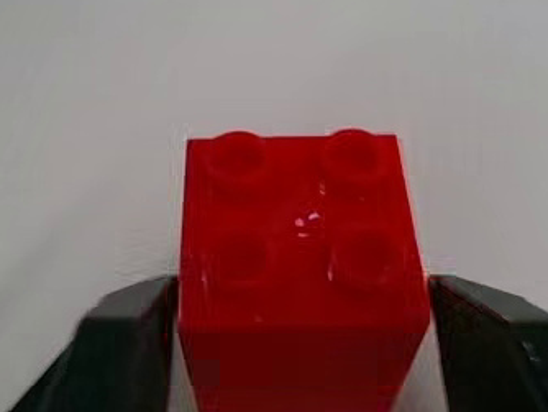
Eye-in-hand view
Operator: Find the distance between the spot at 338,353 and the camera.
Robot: 8.8 centimetres.
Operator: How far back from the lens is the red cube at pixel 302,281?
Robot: 8.7 centimetres.
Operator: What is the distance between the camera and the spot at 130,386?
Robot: 6.9 centimetres.
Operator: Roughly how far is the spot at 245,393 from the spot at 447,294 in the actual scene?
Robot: 3.4 centimetres.
